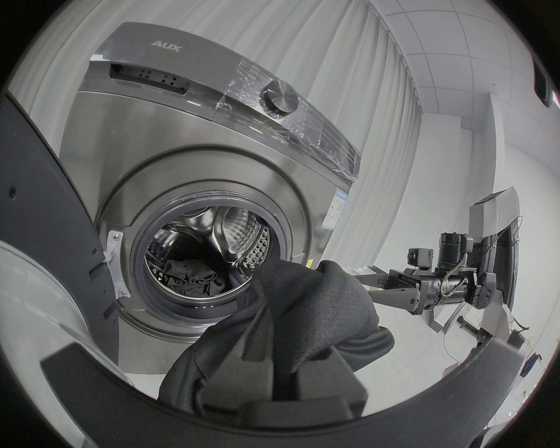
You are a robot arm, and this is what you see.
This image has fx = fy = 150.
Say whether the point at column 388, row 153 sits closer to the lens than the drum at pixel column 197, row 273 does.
no
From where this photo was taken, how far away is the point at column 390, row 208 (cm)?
174.4
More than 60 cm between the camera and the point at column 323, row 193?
no
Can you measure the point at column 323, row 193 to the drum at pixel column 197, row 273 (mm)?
425
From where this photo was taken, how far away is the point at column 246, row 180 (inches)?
9.4
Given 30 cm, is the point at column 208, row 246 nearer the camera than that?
no
